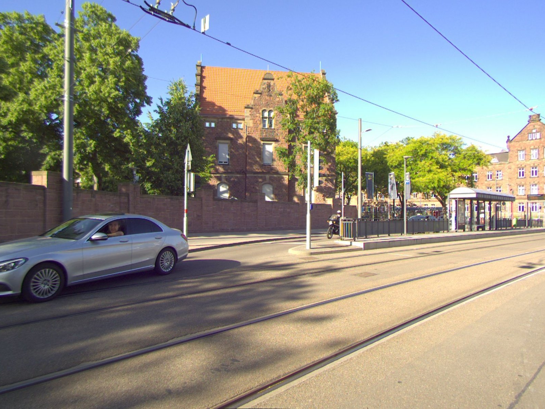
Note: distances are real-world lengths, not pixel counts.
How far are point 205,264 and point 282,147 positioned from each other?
28893mm

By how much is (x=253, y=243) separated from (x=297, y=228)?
10.3m

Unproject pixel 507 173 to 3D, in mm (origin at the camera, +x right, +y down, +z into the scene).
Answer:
(54703, -6790, 81433)

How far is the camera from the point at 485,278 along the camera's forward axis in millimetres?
7954

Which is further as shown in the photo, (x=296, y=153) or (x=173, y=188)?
(x=296, y=153)

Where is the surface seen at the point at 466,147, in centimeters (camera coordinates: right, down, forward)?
(2732, -766, 4896)

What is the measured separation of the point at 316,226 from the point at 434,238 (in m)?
10.7

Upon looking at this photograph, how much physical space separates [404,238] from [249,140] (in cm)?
2683

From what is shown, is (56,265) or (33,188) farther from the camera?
(33,188)

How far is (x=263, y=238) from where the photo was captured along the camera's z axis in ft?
58.1

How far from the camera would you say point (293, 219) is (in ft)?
90.2

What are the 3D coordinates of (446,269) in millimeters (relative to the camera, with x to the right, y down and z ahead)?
(4668, 1675, 9275)

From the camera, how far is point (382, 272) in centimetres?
845

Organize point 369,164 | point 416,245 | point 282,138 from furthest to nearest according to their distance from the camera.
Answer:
point 369,164
point 282,138
point 416,245

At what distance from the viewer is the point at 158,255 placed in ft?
25.7

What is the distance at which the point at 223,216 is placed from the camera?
72.3ft

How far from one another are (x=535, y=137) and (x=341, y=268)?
90.3m

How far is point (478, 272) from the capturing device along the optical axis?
28.7 ft

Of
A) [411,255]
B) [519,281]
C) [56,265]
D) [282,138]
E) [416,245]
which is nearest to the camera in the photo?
[56,265]

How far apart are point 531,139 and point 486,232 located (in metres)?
71.1

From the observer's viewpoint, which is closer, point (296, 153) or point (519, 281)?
point (519, 281)

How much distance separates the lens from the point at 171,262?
8218 mm

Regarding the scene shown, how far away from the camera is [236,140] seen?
4059 centimetres
